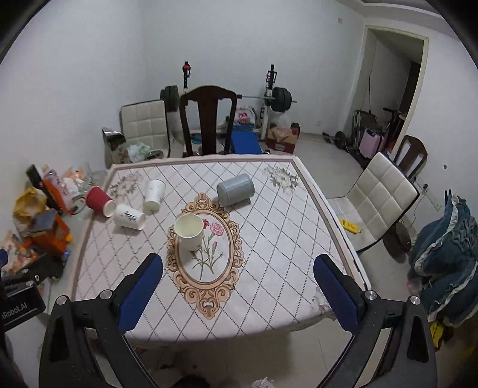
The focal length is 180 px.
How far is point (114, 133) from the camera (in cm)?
102.1
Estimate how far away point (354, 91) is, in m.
2.159
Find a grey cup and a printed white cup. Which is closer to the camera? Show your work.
Grey cup: at (235, 189), depth ~ 57.6 cm
Printed white cup: at (129, 216), depth ~ 48.3 cm
Depths: 48.3 < 57.6
Answer: printed white cup
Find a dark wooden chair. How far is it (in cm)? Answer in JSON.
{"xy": [208, 119], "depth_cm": 125.8}
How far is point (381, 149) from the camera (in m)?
2.135
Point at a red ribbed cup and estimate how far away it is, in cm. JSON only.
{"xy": [100, 201], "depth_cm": 50.1}
